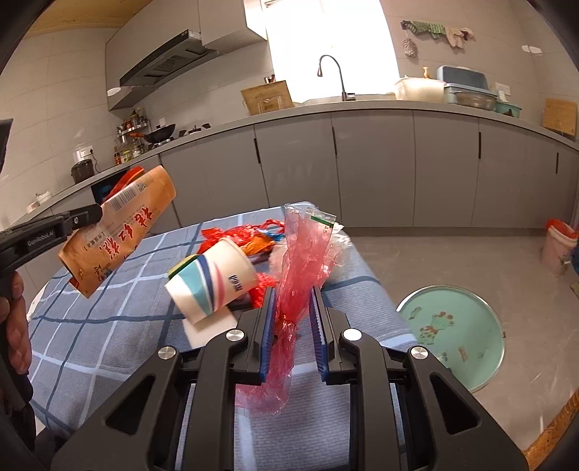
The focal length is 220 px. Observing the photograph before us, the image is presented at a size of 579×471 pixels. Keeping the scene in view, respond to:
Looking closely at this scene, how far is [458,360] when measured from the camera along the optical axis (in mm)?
314

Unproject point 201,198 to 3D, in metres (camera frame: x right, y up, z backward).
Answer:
(-0.618, 0.277, -1.457)

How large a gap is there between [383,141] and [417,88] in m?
0.36

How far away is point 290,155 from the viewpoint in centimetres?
115.3

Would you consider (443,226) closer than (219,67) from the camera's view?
Yes

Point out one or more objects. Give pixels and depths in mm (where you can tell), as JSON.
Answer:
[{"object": "white block", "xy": [210, 326], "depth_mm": 209}, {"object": "red plastic bag", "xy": [302, 254], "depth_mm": 120}, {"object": "round green tray", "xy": [456, 326], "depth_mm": 343}, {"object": "checked tablecloth", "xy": [109, 326], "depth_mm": 243}, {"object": "yellow sponge", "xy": [183, 265]}, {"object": "striped paper cup", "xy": [214, 281], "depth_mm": 205}]

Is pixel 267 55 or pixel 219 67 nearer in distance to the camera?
pixel 267 55

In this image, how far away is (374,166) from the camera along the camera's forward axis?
3.471ft

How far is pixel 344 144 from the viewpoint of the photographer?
41.20 inches

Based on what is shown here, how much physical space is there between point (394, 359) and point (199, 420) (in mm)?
69

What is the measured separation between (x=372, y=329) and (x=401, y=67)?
68.98 inches

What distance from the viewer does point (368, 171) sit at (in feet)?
3.55

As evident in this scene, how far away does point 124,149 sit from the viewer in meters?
1.79

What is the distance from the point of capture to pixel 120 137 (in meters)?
1.71

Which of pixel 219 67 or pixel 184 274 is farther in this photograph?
pixel 219 67

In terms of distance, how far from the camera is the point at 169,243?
1.518 feet

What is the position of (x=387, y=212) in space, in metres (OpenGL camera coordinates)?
(0.542, 0.144, -1.164)

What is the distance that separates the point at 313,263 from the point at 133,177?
8.84 inches
